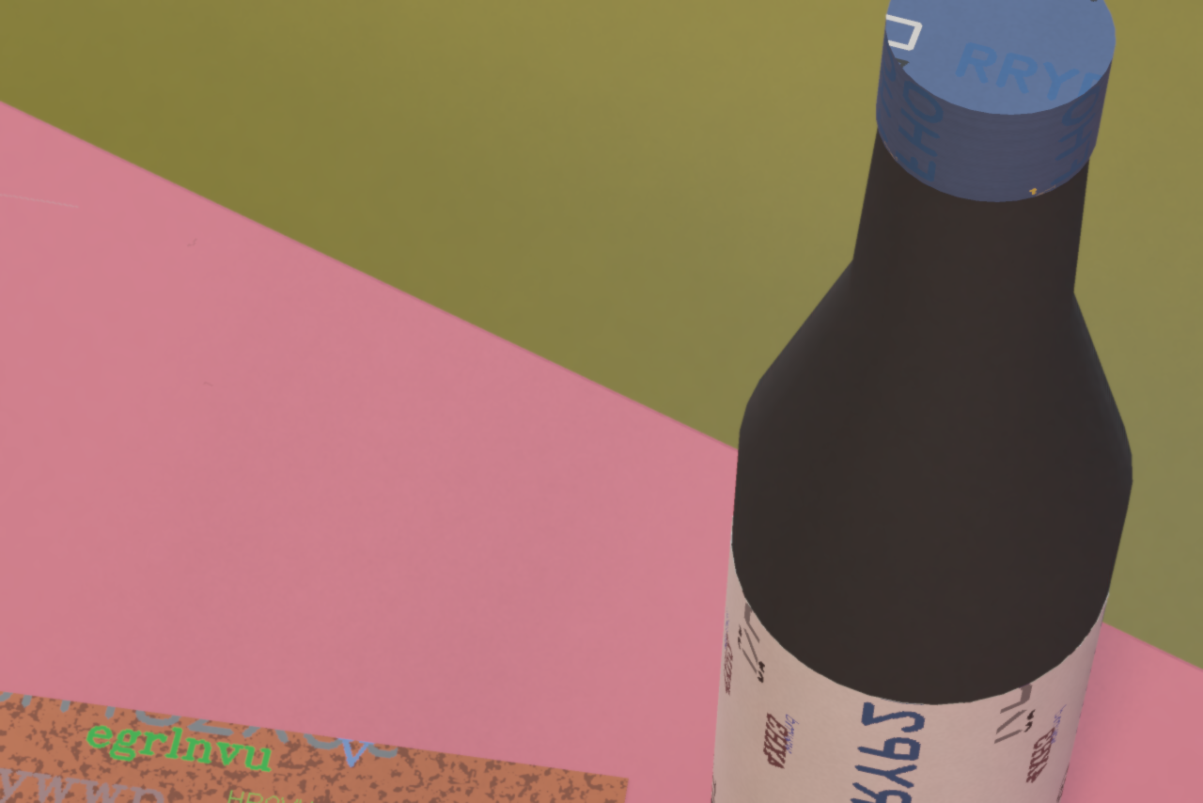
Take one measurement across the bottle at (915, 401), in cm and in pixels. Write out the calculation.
True size ≈ 5.5 cm
Edge pixels: (755, 389), (1120, 417)
Apparent size = √((1120 − 755)² + (417 − 389)²) = 366 px
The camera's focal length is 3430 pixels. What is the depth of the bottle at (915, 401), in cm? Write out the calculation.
Distance = focal length × true size ÷ apparent size = 3430 × 5.5 ÷ 366 = 51.5 cm
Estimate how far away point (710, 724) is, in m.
0.654
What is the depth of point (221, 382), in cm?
70.3
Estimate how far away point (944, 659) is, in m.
0.511
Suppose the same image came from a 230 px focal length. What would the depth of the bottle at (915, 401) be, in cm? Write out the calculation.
Distance = focal length × true size ÷ apparent size = 230 × 5.5 ÷ 366 = 3.5 cm
